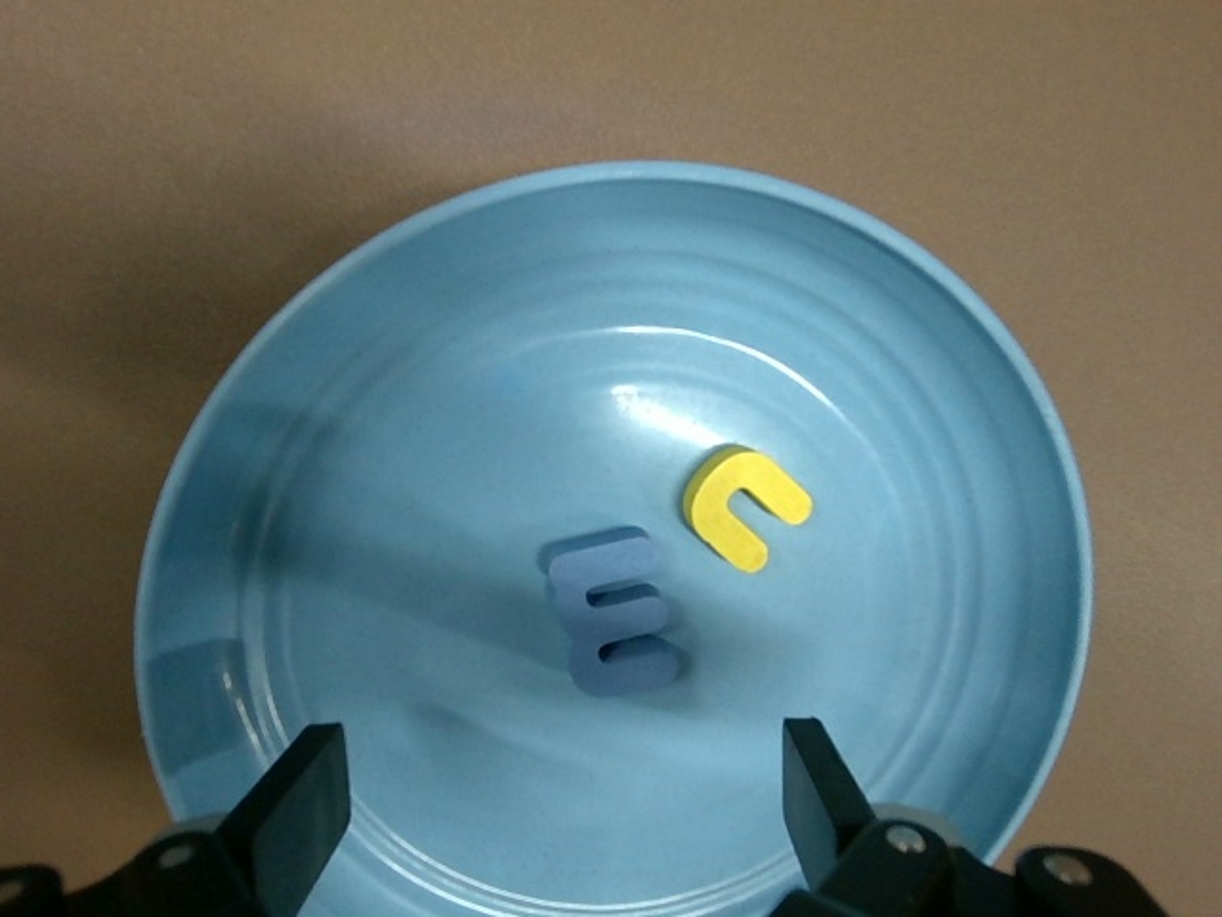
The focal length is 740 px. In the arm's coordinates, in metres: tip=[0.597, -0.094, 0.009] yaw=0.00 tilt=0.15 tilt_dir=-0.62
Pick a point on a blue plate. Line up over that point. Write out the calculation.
Blue plate: at (251, 556)
Where the gripper would land: (563, 707)
Offset right in the picture ≈ -0.064 m
Offset up in the picture ≈ 0.043 m
Picture right, in the arm's axes = (cos(yaw), sin(yaw)) = (cos(0.00), sin(0.00)) = (1.000, 0.000)
Picture up, in the arm's axes = (-sin(yaw), cos(yaw)) = (0.000, 1.000)
Move = offset right · picture right + offset up · picture up = -0.064 · (1.000, 0.000) + 0.043 · (0.000, 1.000) = (-0.064, 0.043) m
New position = tip + move = (0.597, -0.094) + (-0.064, 0.043) = (0.533, -0.051) m
Length of the move = √((-0.064)² + 0.043²) = 0.077 m
Lined up before moving (within 0.02 m)? 0.077 ≥ 0.02, so no
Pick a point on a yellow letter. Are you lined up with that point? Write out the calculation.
Yellow letter: at (715, 497)
Where the gripper would land: (563, 707)
Offset right in the picture ≈ 0.033 m
Offset up in the picture ≈ 0.051 m
Picture right, in the arm's axes = (cos(yaw), sin(yaw)) = (cos(0.00), sin(0.00)) = (1.000, 0.000)
Picture up, in the arm's axes = (-sin(yaw), cos(yaw)) = (0.000, 1.000)
Move = offset right · picture right + offset up · picture up = 0.033 · (1.000, 0.000) + 0.051 · (0.000, 1.000) = (0.033, 0.051) m
New position = tip + move = (0.597, -0.094) + (0.033, 0.051) = (0.630, -0.043) m
Length of the move = √(0.033² + 0.051²) = 0.061 m
Lined up (within 0.02 m)? 0.061 ≥ 0.02, so no
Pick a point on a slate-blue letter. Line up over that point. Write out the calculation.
Slate-blue letter: at (613, 614)
Where the gripper would land: (563, 707)
Offset right in the picture ≈ 0.011 m
Offset up in the picture ≈ 0.025 m
Picture right, in the arm's axes = (cos(yaw), sin(yaw)) = (cos(0.00), sin(0.00)) = (1.000, 0.000)
Picture up, in the arm's axes = (-sin(yaw), cos(yaw)) = (0.000, 1.000)
Move = offset right · picture right + offset up · picture up = 0.011 · (1.000, 0.000) + 0.025 · (0.000, 1.000) = (0.011, 0.025) m
New position = tip + move = (0.597, -0.094) + (0.011, 0.025) = (0.608, -0.069) m
Length of the move = √(0.011² + 0.025²) = 0.027 m
Lined up before moving (within 0.02 m)? 0.027 ≥ 0.02, so no
